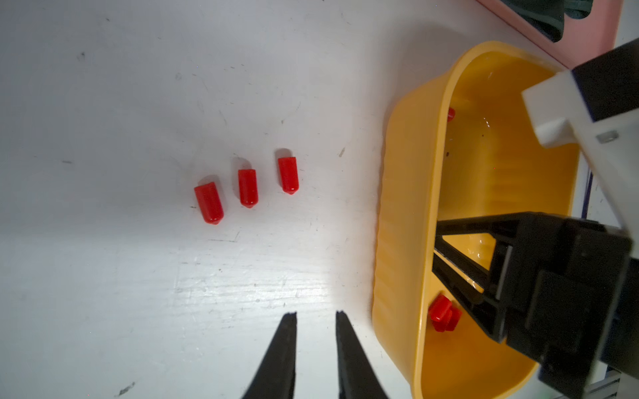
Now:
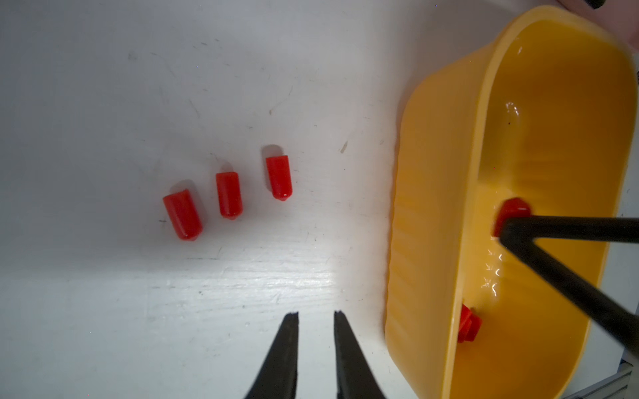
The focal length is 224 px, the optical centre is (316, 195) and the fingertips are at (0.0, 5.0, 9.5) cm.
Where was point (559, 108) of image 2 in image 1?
[522, 124]
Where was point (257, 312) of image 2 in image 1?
[266, 291]
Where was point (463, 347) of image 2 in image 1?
[443, 336]
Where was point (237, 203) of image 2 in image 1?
[254, 195]
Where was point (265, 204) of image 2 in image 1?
[276, 197]
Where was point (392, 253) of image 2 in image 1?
[378, 245]
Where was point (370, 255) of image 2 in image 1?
[363, 246]
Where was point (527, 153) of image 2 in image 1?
[498, 161]
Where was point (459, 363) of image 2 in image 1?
[439, 349]
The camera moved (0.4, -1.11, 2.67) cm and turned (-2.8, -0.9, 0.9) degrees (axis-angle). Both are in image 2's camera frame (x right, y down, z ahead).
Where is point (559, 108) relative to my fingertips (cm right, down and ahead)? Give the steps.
Same point in image 1: (522, 124)
Lens distortion: small
With the camera's turn undone = (522, 124) rotated by (2.8, 0.9, -0.9) degrees = (531, 107)
Parallax in x = 531 - 559 = -28 px
Pixels from centre = 531 - 316 = 215 px
Depth = (focal length · move right - pixels from centre · move ahead) / parallax = (224 · 0.4 - 215 · 2.67) / (-28) = (89.6 - 574.05) / (-28) = -484.45 / (-28) = 17.3 cm
Right of the camera ≈ 18.9 cm
Down from the camera ≈ -6.3 cm
From the fingertips = (right, down, depth) - fingertips = (18.9, -6.3, 17.3) - (0.0, 5.0, 9.5) = (18.9, -11.3, 7.8) cm
Between the fingers? no
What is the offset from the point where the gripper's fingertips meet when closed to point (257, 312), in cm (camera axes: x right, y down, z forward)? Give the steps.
Same point in image 1: (266, 291)
Lens distortion: small
With the camera's turn undone = (266, 291) rotated by (2.8, 0.9, -0.9) degrees = (272, 279)
Parallax in y = 279 - 312 = -33 px
Pixels from centre = 279 - 195 = 84 px
Depth = (focal length · move down - pixels from centre · move ahead) / parallax = (224 · (-1.11) - 84 · 2.67) / (-33) = (-248.64 - 224.28) / (-33) = -472.92 / (-33) = 14.3 cm
Right of the camera ≈ -3.8 cm
Down from the camera ≈ 7.0 cm
From the fingertips = (right, down, depth) - fingertips = (-3.8, 7.0, 14.3) - (0.0, 5.0, 9.5) = (-3.8, 2.0, 4.8) cm
Between the fingers? no
